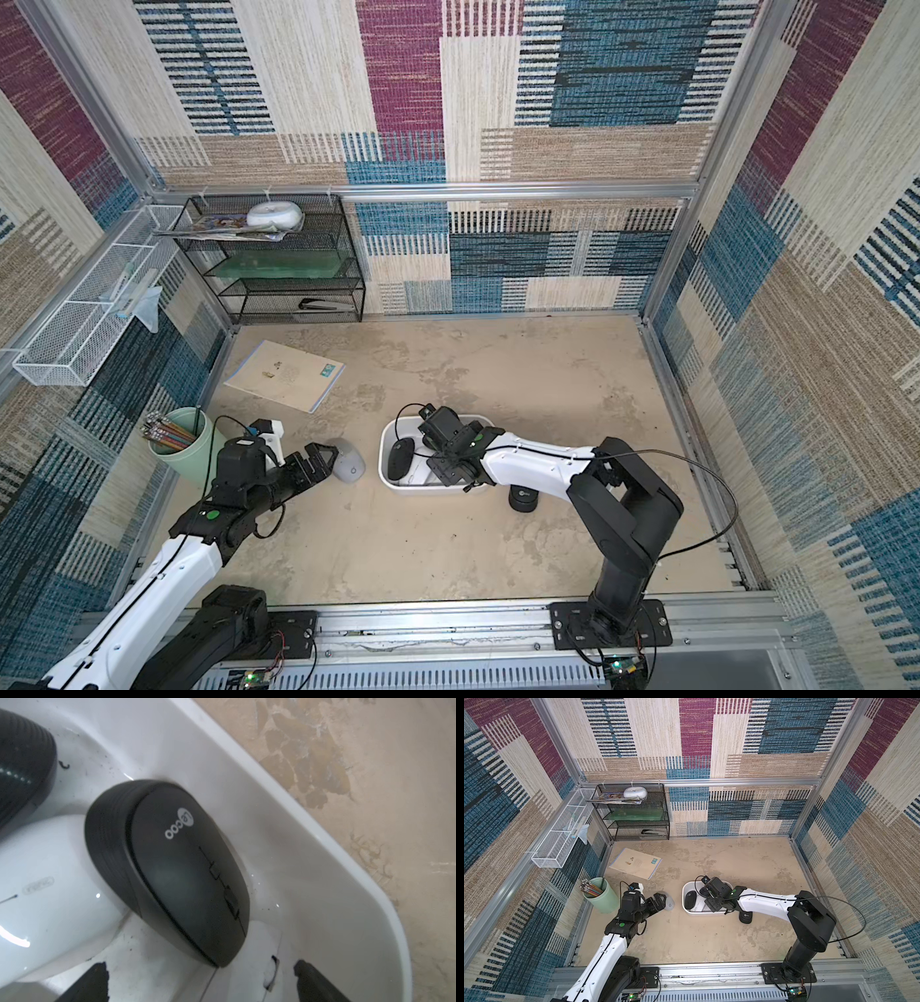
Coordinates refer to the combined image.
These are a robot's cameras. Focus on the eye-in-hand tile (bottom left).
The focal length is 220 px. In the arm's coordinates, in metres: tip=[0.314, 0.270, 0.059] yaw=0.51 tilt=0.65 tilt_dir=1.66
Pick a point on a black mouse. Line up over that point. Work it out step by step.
Black mouse: pixel (179, 874)
Going straight down, the gripper lands at: (194, 965)
Error right in the image: about -0.012 m
Error up in the image: about 0.041 m
Image right, in the arm's axes = (cos(yaw), sin(yaw)) = (cos(0.51), sin(0.51)) = (0.873, 0.488)
Image up, in the arm's axes = (-sin(yaw), cos(yaw)) = (-0.488, 0.873)
Move = error right * image right + error up * image up = -0.012 * (0.873, 0.488) + 0.041 * (-0.488, 0.873) = (-0.030, 0.030) m
New position = tip + move = (0.314, 0.270) + (-0.030, 0.030) = (0.284, 0.300) m
Distance to move = sqrt((-0.030)^2 + 0.030^2) = 0.042 m
Lined up before moving (within 0.02 m)? 0.042 >= 0.02, so no
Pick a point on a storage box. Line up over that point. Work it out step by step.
Storage box: pixel (334, 848)
Going straight down, the gripper lands at: (194, 965)
Error right in the image: about 0.050 m
Error up in the image: about 0.052 m
Image right, in the arm's axes = (cos(yaw), sin(yaw)) = (cos(0.51), sin(0.51)) = (0.873, 0.488)
Image up, in the arm's axes = (-sin(yaw), cos(yaw)) = (-0.488, 0.873)
Move = error right * image right + error up * image up = 0.050 * (0.873, 0.488) + 0.052 * (-0.488, 0.873) = (0.018, 0.070) m
New position = tip + move = (0.314, 0.270) + (0.018, 0.070) = (0.332, 0.340) m
Distance to move = sqrt(0.018^2 + 0.070^2) = 0.072 m
Lined up before moving (within 0.02 m)? 0.072 >= 0.02, so no
